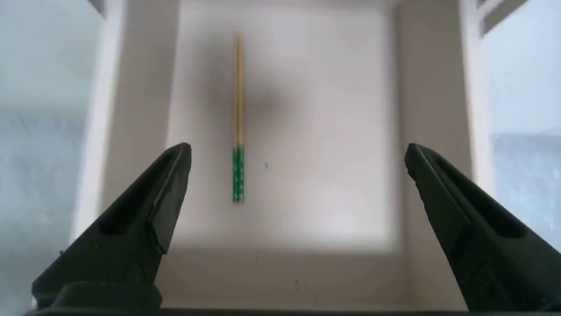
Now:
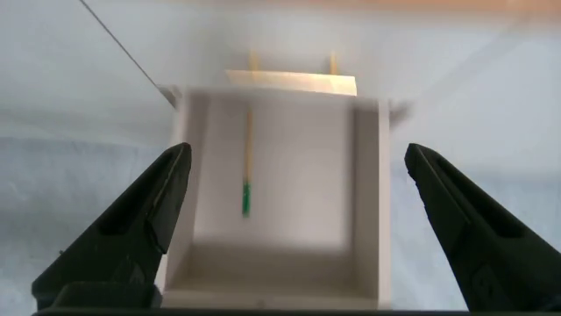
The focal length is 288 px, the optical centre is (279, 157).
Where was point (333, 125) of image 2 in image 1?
[365, 62]
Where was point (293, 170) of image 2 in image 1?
[309, 130]
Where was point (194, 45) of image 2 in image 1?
out of view
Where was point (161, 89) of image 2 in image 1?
out of view
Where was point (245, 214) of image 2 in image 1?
[238, 198]
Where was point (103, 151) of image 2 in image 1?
[61, 130]
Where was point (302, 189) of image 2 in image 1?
[325, 157]
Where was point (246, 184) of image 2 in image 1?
[237, 152]
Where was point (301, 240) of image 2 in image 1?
[327, 236]
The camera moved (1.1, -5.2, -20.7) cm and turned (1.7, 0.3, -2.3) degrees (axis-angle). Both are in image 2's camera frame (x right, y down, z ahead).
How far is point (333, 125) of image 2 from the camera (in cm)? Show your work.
Same point in image 1: (365, 62)
Lens distortion: small
With the camera's turn undone = (365, 62) rotated by (-1.7, -0.3, 2.3) degrees = (366, 75)
Parallax in y = 75 - 125 = -50 px
Pixels from centre = 75 - 157 = -82 px
Depth = (focal length * move down - pixels from centre * move ahead) / parallax = (288 * (-5.2) - (-82) * (-20.7)) / (-50) = (-1497.6 - 1697.4) / (-50) = -3195 / (-50) = 63.9 cm
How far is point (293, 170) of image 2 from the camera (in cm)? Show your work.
Same point in image 1: (309, 130)
Lens distortion: small
With the camera's turn undone = (309, 130) rotated by (-1.7, -0.3, 2.3) degrees = (308, 140)
Parallax in y = 140 - 170 = -30 px
Pixels from centre = 140 - 157 = -17 px
Depth = (focal length * move down - pixels from centre * move ahead) / parallax = (288 * (-5.2) - (-17) * (-20.7)) / (-30) = (-1497.6 - 351.9) / (-30) = -1849.5 / (-30) = 61.6 cm
